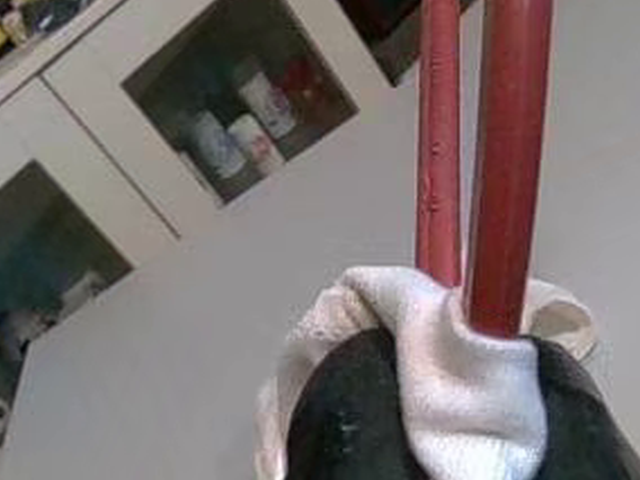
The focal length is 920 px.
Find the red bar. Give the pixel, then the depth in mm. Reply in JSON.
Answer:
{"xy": [508, 34], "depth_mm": 63}

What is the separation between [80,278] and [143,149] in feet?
0.523

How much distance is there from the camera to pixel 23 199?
0.985m

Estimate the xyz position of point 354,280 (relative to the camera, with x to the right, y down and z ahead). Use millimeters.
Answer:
(4, 4, 90)

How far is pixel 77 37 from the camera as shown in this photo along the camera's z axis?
1.001 metres

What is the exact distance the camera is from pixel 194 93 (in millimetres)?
1117

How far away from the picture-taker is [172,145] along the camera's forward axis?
43.05 inches

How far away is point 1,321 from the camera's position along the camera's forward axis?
3.238 ft

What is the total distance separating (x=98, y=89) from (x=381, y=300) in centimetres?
97.6

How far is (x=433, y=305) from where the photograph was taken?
74 millimetres

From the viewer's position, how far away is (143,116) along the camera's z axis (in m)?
1.050

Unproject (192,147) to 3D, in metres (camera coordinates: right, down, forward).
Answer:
(-0.152, -0.109, 1.126)

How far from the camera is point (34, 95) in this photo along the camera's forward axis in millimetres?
973

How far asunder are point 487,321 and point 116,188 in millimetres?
996

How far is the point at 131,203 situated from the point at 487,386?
3.300 ft
